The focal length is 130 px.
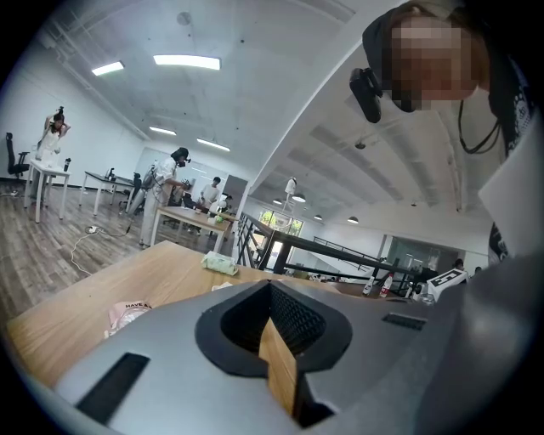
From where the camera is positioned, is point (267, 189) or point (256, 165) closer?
point (256, 165)

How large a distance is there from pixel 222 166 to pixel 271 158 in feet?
11.155

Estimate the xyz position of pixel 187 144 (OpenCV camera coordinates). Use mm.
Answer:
(-3418, -3099, 4391)

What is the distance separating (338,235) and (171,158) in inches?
271.99

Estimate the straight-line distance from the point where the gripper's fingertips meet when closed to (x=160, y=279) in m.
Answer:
0.489

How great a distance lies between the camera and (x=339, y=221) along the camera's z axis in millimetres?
6205

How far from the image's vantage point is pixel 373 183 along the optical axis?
3.877 meters

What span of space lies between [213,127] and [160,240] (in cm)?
425.3

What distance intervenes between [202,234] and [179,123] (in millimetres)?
4608

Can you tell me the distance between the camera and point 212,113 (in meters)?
3.219

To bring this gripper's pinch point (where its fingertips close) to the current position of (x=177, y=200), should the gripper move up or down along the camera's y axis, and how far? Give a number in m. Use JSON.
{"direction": "up", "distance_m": 0.546}

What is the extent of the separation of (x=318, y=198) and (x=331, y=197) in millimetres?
691

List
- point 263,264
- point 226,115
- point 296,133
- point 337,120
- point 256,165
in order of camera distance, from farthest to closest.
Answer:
1. point 256,165
2. point 226,115
3. point 337,120
4. point 296,133
5. point 263,264

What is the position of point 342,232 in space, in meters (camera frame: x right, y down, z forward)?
(3.689, 0.718, 5.930)

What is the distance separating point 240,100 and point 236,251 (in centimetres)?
382.5

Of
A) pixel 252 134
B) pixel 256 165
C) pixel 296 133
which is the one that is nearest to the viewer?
pixel 296 133

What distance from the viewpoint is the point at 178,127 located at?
159.82 inches

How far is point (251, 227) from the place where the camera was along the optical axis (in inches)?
83.21

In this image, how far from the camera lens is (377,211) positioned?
16.478ft

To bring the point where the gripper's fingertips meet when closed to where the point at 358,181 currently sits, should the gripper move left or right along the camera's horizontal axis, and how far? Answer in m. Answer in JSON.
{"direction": "right", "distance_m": 3.328}

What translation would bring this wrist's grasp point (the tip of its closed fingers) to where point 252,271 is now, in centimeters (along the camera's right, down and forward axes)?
(-10.7, 26.4, 61.6)

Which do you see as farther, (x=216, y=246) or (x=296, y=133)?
(x=216, y=246)

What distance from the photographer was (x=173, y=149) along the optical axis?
13.999 ft

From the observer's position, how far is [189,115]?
11.136ft

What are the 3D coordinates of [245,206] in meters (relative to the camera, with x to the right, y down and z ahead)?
(-1.057, -0.490, 5.513)

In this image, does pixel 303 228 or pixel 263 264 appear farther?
pixel 303 228

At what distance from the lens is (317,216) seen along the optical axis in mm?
6545
